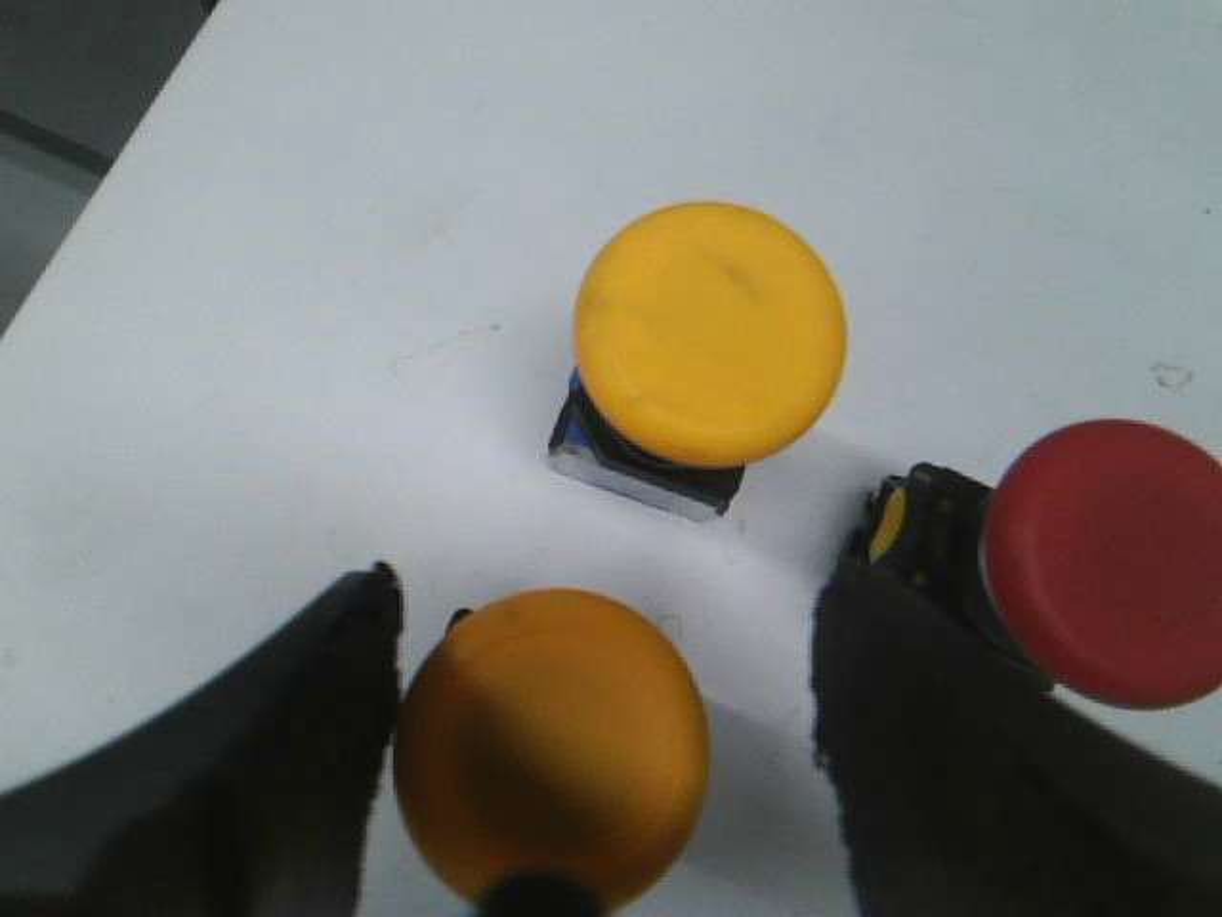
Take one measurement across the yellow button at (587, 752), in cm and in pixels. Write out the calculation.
Physical size ≈ 3.8 cm
Endpoints: (394, 752), (711, 752)
Apparent size = 711 − 394 = 317 px
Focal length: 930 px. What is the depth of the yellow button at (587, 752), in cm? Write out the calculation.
Depth = focal length × physical size ÷ apparent size = 930 × 3.8 ÷ 317 = 11.1 cm
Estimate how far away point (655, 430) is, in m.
0.125
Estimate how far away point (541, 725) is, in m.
0.112
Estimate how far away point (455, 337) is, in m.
0.202
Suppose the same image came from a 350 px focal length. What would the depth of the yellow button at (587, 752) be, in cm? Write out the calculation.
Depth = focal length × physical size ÷ apparent size = 350 × 3.8 ÷ 317 = 4.2 cm
